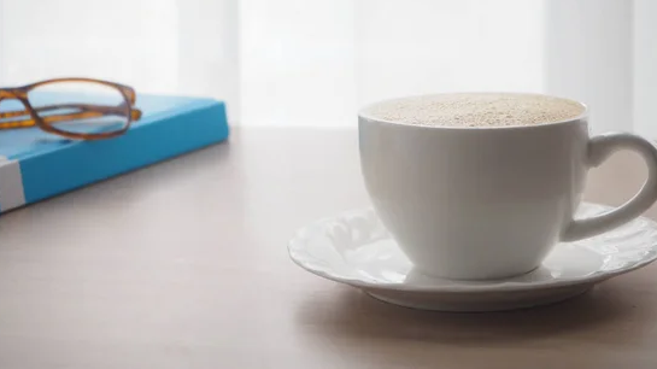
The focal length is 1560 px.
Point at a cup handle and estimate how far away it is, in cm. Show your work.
Pixel: (639, 198)
Edge pixels: (576, 240), (647, 140)
Apparent size = √((647 - 576)² + (240 - 140)²) = 123 px
Actual size ≈ 4.8 cm
Distance from the camera = focal length × actual size / apparent size = 1560 × 4.8 / 123 = 60.9 cm
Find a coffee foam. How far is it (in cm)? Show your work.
Pixel: (477, 111)
Edge pixels: (364, 111), (584, 109)
Apparent size = √((584 - 364)² + (111 - 109)²) = 220 px
Actual size ≈ 8.8 cm
Distance from the camera = focal length × actual size / apparent size = 1560 × 8.8 / 220 = 62.4 cm
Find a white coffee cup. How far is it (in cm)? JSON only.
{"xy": [491, 189], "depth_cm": 58.8}
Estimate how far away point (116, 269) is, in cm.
66.7
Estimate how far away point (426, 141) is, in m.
0.592
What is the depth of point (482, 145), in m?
0.586
